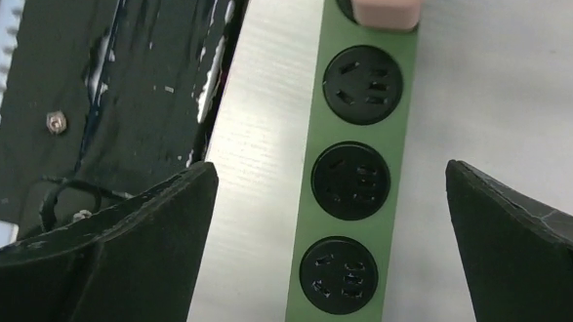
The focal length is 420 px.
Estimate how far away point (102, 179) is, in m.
0.23
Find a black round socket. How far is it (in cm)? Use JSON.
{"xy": [361, 75], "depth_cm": 19.3}
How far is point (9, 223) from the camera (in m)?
0.23
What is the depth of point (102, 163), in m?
0.23
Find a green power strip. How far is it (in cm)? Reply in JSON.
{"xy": [339, 276], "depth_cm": 19.5}
